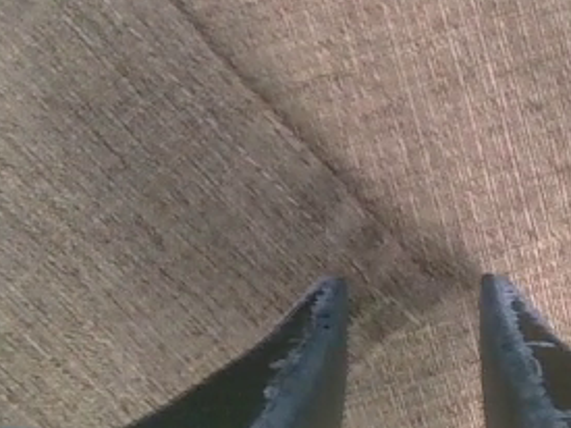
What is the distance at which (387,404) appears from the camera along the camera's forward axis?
155 millimetres

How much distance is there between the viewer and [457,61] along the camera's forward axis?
0.465 ft

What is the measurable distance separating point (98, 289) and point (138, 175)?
0.022 meters

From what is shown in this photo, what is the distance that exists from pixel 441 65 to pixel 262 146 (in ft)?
0.114

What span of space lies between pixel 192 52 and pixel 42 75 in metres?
0.025

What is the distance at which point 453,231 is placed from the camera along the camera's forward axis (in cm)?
14.8

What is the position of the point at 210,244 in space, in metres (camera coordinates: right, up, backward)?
(-0.013, -0.005, -0.148)

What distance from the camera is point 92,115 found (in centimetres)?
14.4

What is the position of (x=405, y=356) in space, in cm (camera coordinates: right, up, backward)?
(2.3, -2.7, -15.3)

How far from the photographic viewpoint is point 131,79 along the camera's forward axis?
5.66 inches

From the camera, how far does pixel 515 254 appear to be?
148 millimetres

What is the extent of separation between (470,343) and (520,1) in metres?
0.065

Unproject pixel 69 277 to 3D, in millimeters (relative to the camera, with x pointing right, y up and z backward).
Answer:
(-38, -11, -151)

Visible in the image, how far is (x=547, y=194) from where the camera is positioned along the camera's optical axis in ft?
0.478

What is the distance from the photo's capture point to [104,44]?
0.469ft

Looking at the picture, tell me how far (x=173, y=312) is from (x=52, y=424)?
30 millimetres

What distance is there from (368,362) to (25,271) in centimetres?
6.3

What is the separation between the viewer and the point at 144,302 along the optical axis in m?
0.151
